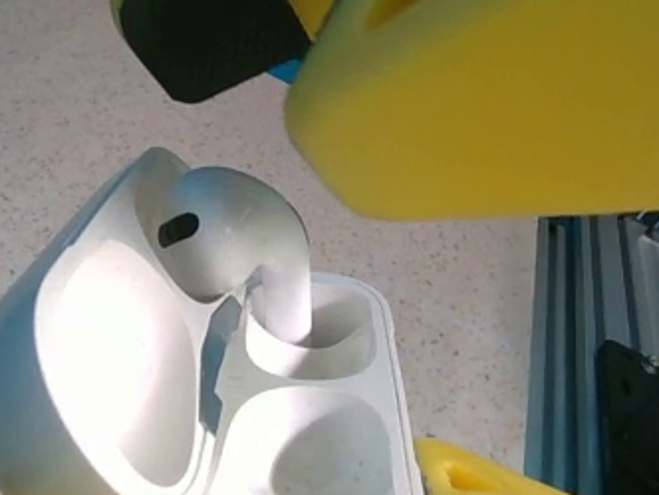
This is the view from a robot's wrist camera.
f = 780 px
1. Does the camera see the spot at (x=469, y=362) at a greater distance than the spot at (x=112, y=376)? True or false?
True
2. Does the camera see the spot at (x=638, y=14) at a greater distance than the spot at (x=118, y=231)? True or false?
False
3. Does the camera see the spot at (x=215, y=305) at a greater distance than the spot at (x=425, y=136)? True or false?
True
